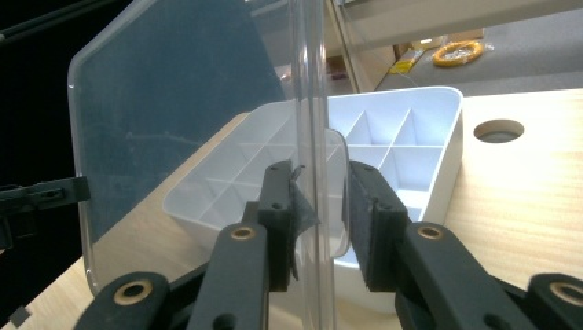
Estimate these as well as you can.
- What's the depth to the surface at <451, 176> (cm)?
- I'd estimate 29.4 centimeters.
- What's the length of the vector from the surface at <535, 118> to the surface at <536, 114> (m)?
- I'd say 0.008 meters.
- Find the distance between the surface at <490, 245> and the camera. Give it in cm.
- I'd say 25.6 centimeters.
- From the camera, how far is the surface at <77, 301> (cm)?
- The camera is 41.2 centimeters from the surface at <77, 301>.
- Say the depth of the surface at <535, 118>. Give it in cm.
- The surface at <535, 118> sits about 35.0 centimeters away.
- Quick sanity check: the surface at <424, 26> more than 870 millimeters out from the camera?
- yes
